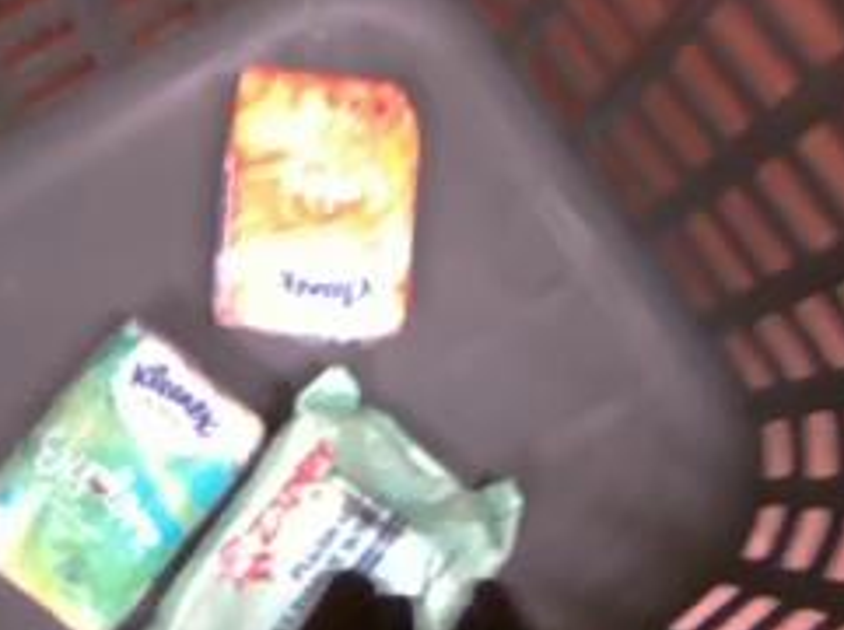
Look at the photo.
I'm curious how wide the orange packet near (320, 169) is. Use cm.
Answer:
Probably around 5.7 centimeters.
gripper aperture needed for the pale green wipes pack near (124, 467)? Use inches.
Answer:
2.0 inches or so.
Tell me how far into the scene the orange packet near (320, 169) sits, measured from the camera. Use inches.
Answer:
I'd estimate 13.6 inches.
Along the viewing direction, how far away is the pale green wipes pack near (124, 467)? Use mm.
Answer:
Approximately 311 millimeters.
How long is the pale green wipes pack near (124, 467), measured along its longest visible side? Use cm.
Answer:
About 7.3 centimeters, I think.
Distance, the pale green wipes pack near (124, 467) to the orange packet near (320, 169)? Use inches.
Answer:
They're about 4.1 inches apart.
